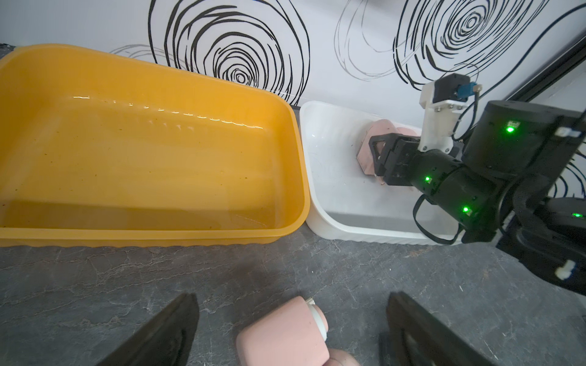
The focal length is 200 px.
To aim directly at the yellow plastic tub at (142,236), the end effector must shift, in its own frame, down.
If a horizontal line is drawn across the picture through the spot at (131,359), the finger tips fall above it.
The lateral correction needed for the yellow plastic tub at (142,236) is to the left.
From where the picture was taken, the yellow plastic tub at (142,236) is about 18 cm away.
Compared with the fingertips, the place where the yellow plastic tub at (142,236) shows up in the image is higher.
